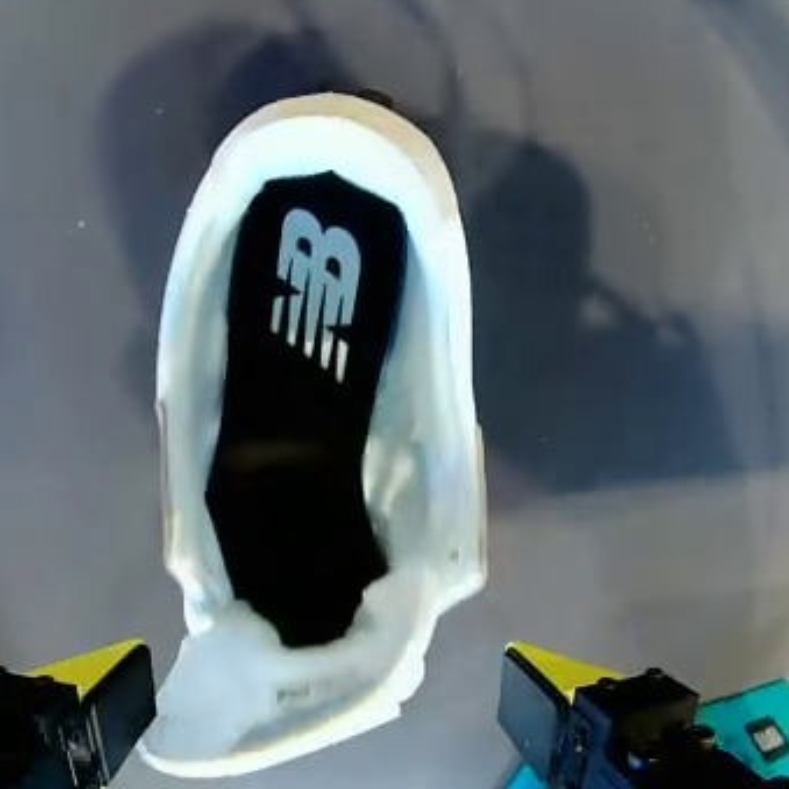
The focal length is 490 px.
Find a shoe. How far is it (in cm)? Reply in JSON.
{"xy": [315, 336], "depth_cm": 17.1}
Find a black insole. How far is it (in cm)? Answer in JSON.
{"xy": [320, 245], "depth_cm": 15.7}
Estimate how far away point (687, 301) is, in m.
0.199
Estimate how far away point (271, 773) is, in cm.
34.1
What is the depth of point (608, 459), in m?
0.234
